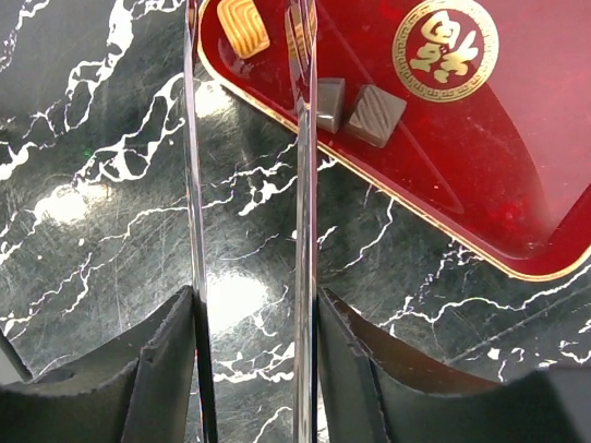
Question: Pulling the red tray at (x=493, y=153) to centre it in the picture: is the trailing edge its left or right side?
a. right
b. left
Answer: a

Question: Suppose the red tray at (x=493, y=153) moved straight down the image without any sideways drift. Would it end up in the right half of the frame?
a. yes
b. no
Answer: a

